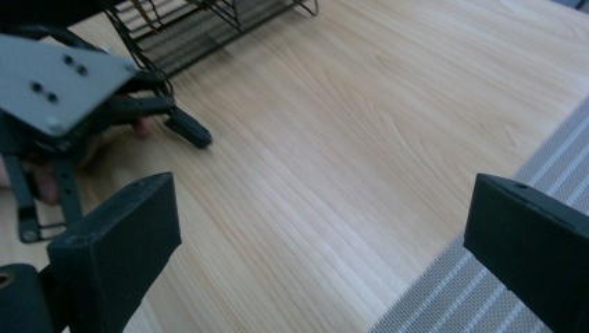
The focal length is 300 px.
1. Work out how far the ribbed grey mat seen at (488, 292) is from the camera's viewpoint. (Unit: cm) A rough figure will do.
About 19 cm
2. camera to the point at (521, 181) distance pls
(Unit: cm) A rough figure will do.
About 23 cm
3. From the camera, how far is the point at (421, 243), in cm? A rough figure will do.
About 21 cm
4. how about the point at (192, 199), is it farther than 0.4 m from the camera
No
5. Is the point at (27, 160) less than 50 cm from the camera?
Yes
